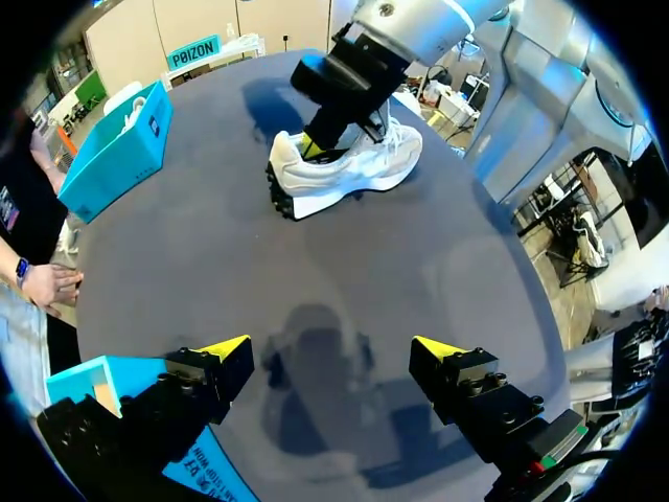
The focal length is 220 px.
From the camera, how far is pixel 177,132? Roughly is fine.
0.42 m
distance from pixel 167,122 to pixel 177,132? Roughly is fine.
0.09 m
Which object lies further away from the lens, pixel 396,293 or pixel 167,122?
Pixel 167,122
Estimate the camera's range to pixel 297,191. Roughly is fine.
0.28 m
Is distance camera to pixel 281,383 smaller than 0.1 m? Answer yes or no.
No
